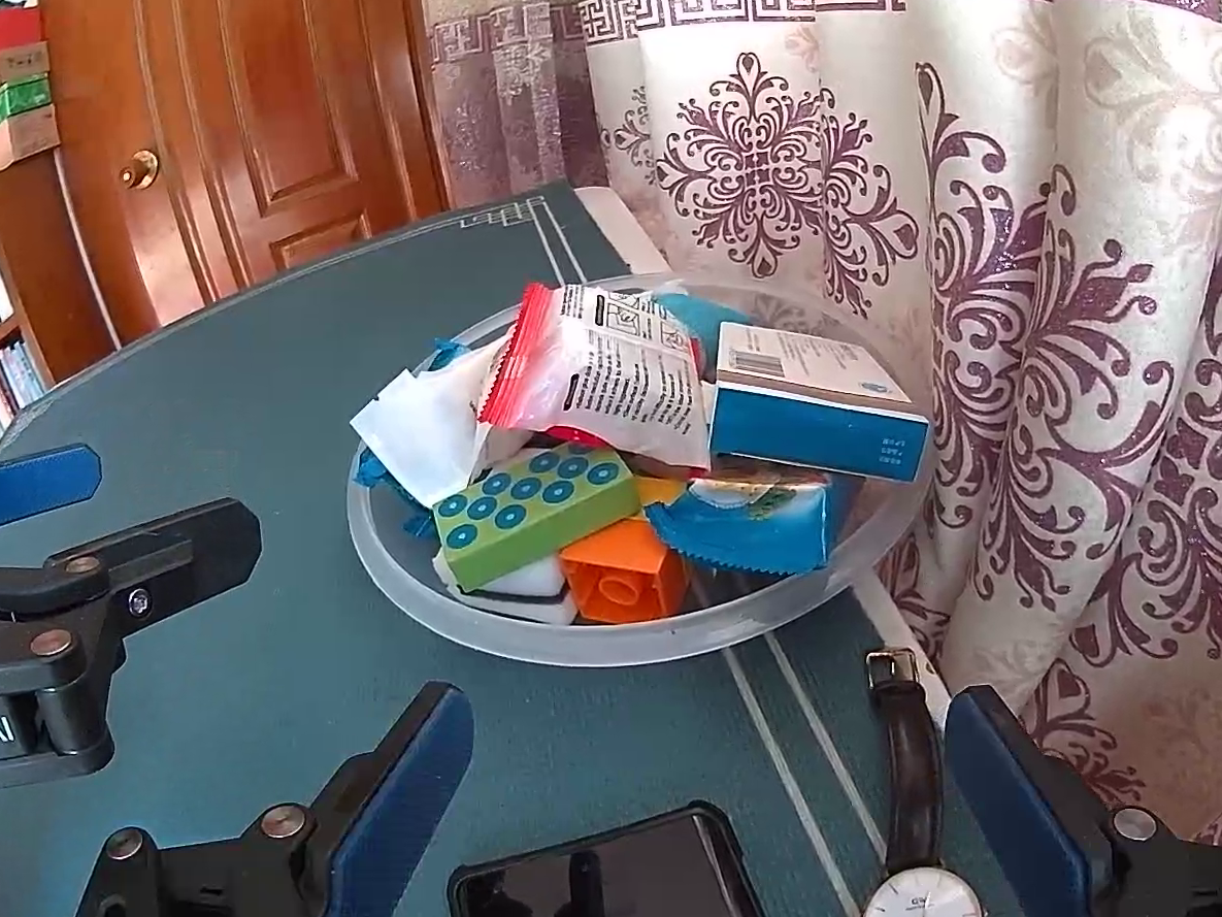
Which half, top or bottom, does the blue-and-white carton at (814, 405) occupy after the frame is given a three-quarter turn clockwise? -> top
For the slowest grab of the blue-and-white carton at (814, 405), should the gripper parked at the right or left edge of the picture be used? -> left
